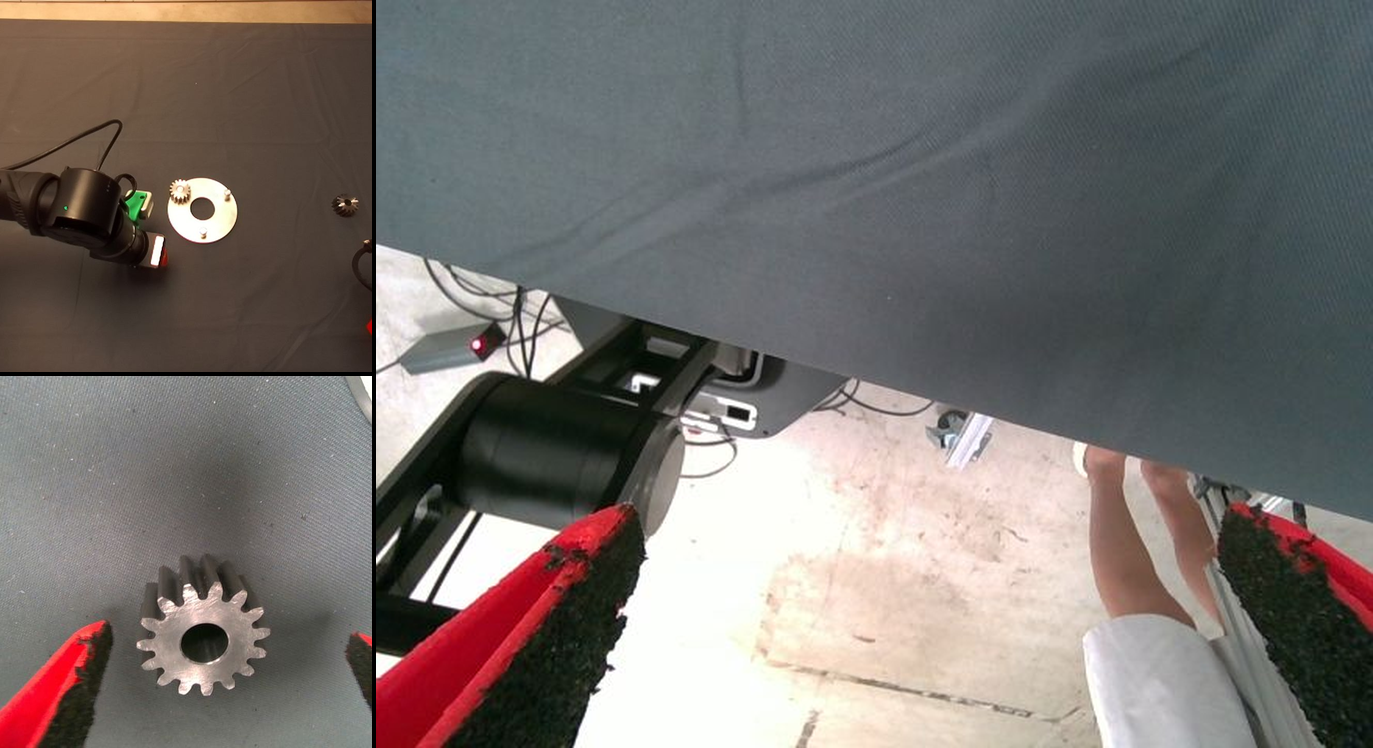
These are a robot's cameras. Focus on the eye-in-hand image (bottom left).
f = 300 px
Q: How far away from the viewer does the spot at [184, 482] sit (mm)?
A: Approximately 99 mm
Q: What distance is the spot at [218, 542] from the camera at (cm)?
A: Approximately 10.7 cm
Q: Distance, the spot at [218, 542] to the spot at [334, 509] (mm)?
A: Approximately 44 mm
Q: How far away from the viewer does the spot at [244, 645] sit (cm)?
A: Approximately 9.3 cm
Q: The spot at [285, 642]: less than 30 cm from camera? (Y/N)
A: Y
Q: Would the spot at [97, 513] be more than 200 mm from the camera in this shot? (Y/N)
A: N
